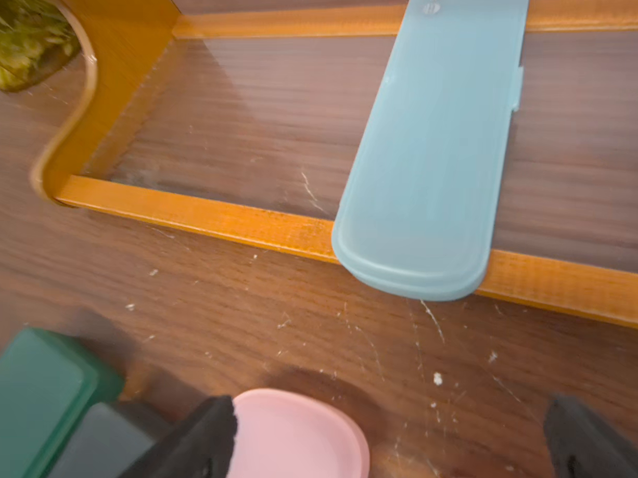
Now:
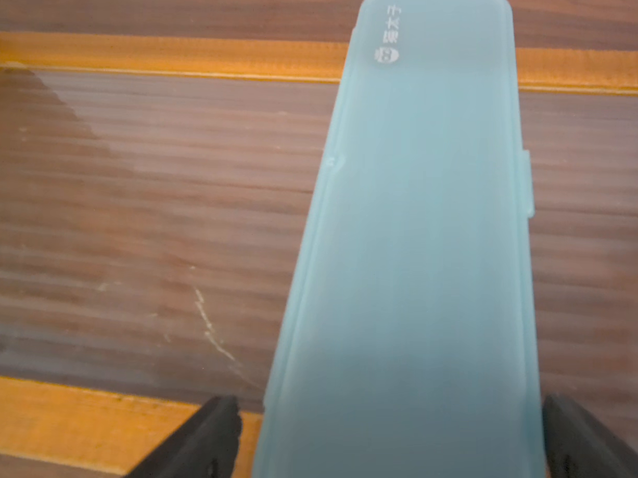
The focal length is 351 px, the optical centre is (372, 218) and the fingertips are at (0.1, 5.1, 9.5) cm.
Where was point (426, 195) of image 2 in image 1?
[446, 97]
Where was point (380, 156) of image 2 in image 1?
[418, 75]
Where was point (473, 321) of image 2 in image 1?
[465, 167]
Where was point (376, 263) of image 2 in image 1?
[408, 137]
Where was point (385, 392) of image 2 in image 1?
[405, 201]
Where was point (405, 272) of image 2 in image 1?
[426, 141]
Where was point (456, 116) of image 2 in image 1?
[473, 47]
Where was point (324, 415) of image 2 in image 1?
[369, 210]
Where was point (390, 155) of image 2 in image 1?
[425, 74]
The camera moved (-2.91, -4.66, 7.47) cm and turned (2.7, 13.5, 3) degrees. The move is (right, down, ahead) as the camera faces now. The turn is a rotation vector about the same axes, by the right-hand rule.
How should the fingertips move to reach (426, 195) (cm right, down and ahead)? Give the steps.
In image 1: (446, 97)
Lens distortion: small, but non-square pixels can throw off triangulation
Depth by eye ~ 12.6 cm
Right of the camera = (x - centre x) * depth / focal length = (426 - 372) * 12.6 / 351 = 1.9 cm
Down from the camera = (y - centre y) * depth / focal length = (195 - 218) * 12.6 / 351 = -0.8 cm
Offset = (right, down, depth) - fingertips = (1.9, -0.8, 12.6) - (0.1, 5.1, 9.5) = (1.8, -5.9, 3.1) cm
Between the fingers? no
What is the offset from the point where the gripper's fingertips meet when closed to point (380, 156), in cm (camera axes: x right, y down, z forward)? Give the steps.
In image 1: (418, 75)
Lens distortion: small, but non-square pixels can throw off triangulation
Depth by eye ~ 13.6 cm
Right of the camera = (x - centre x) * depth / focal length = (380 - 372) * 13.6 / 351 = 0.3 cm
Down from the camera = (y - centre y) * depth / focal length = (156 - 218) * 13.6 / 351 = -2.4 cm
Offset = (right, down, depth) - fingertips = (0.3, -2.4, 13.6) - (0.1, 5.1, 9.5) = (0.2, -7.5, 4.1) cm
Between the fingers? no
